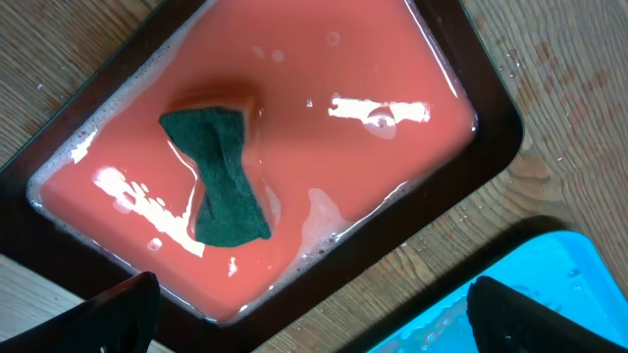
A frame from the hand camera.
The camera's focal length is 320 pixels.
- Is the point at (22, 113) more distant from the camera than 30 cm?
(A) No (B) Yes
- A
